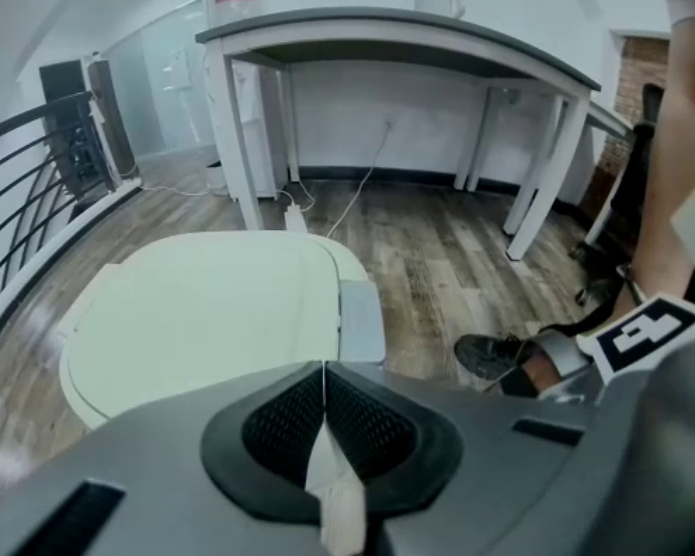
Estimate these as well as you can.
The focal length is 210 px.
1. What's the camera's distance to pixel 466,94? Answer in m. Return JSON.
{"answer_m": 0.892}
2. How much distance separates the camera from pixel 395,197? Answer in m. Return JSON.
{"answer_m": 1.155}
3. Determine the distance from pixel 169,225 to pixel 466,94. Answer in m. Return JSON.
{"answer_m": 1.829}
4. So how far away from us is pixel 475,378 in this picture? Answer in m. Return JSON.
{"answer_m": 0.486}
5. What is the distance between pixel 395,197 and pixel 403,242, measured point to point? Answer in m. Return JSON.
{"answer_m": 0.429}
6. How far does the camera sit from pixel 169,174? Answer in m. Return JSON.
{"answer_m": 1.534}
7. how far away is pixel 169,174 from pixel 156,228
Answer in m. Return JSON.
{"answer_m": 1.219}
